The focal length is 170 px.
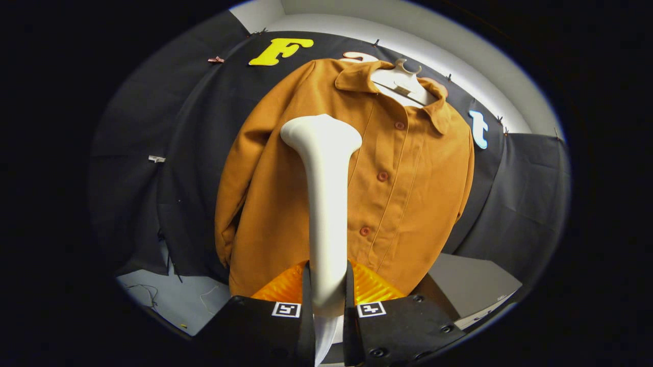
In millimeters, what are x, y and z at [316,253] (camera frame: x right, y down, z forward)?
(-10, 53, 114)

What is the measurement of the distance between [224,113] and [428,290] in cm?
93.5

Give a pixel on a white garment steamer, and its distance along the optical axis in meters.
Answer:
[326, 203], 0.122 meters

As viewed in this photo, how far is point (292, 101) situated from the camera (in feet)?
0.706

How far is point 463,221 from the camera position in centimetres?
70.2

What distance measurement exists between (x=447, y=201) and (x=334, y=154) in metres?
0.232

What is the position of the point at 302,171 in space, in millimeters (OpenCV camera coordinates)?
(-38, -30, 223)

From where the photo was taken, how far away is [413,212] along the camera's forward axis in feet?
0.783

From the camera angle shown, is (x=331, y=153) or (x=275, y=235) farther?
(x=275, y=235)

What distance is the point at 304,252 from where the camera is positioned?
24.0 centimetres

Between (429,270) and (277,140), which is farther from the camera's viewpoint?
(429,270)

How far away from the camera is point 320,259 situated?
111mm

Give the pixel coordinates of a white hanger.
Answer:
(400, 79)

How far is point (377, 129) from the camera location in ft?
0.747

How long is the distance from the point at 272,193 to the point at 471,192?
959mm

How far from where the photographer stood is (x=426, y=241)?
24.1 cm

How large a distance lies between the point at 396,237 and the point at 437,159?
0.163m

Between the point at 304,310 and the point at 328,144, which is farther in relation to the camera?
the point at 328,144

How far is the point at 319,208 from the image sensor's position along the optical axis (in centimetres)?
12.2
